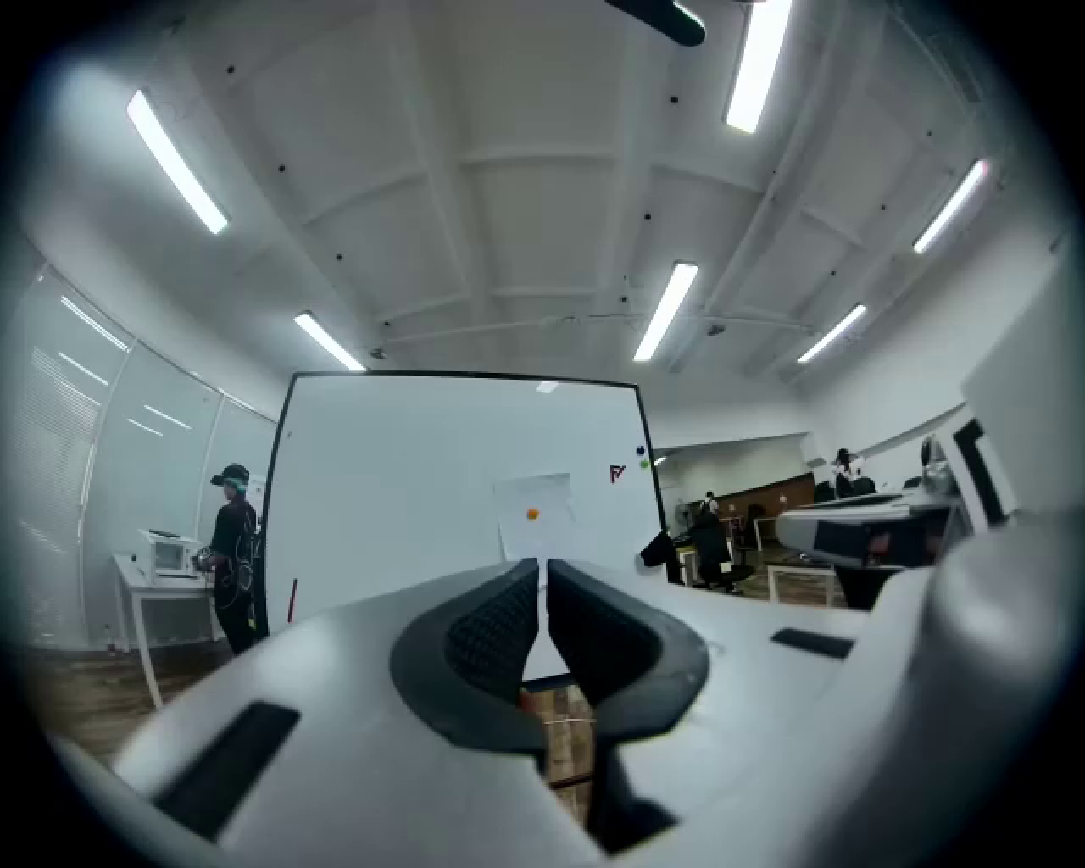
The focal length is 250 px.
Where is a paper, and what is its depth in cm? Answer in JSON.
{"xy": [536, 519], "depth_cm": 69.2}
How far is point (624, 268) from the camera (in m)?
2.563
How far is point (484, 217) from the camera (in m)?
1.982
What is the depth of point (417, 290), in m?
2.672
